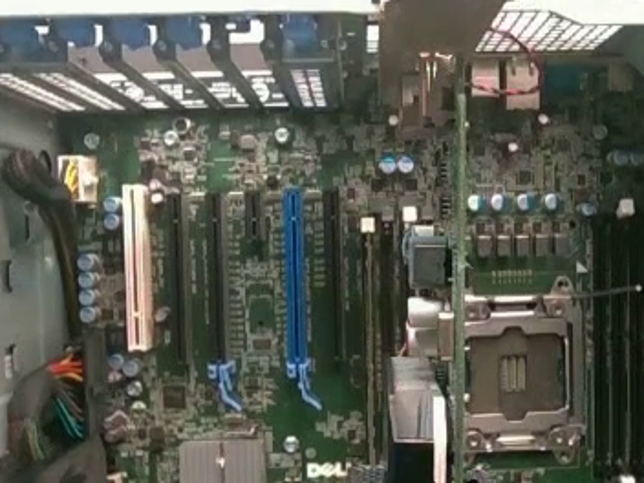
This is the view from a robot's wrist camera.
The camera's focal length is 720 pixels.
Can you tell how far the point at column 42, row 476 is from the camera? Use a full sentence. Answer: Measured from the camera, the point at column 42, row 476 is 304 millimetres away.
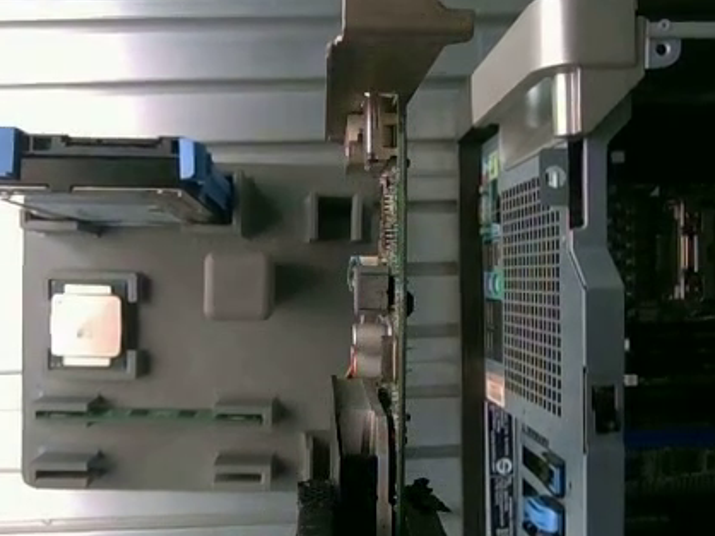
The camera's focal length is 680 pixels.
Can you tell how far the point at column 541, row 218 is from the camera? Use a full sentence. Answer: Measured from the camera, the point at column 541, row 218 is 325 millimetres away.
